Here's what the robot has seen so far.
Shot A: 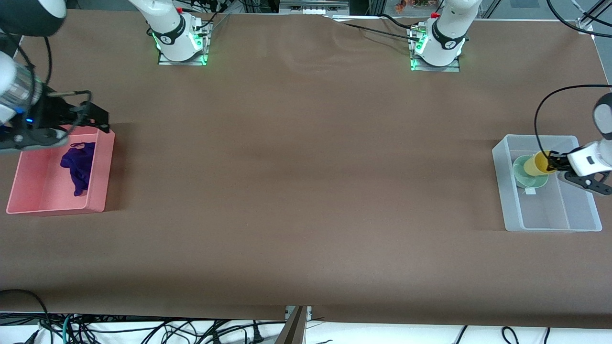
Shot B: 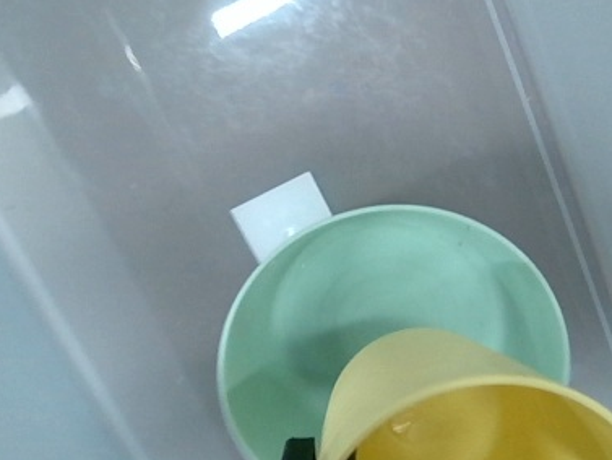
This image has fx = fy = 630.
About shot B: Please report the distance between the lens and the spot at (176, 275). 25.8 centimeters
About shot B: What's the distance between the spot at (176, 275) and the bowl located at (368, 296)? 7.8 centimeters
